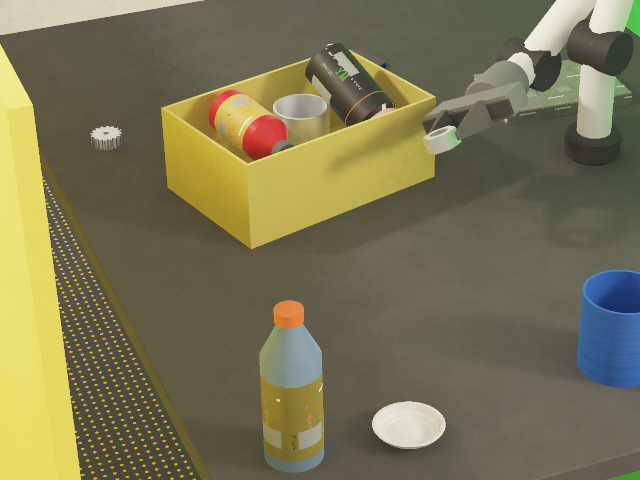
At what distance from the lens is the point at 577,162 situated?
2.206 m

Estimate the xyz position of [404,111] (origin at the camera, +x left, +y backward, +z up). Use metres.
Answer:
(-0.110, -2.097, 0.167)

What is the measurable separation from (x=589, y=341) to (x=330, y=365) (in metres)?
0.290

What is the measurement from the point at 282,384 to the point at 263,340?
0.864 ft

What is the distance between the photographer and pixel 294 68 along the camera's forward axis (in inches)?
87.21

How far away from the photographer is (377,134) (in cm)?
208.5

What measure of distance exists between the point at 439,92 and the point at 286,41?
0.985 feet

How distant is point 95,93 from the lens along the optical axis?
242.2 cm

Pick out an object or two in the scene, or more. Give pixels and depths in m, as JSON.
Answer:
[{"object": "bottle", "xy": [248, 125], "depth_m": 2.063}, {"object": "bowl", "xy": [408, 425], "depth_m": 1.718}]

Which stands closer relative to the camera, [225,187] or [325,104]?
[225,187]

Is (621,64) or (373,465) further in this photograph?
(621,64)

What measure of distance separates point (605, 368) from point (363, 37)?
3.153ft

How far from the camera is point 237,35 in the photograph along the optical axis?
2589mm

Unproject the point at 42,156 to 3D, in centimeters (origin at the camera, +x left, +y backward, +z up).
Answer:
(39.0, -226.7, 11.7)

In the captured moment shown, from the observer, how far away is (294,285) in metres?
1.962

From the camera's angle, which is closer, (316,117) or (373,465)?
(373,465)

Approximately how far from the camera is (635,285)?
1.800 metres

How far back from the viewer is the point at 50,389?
4.453 ft
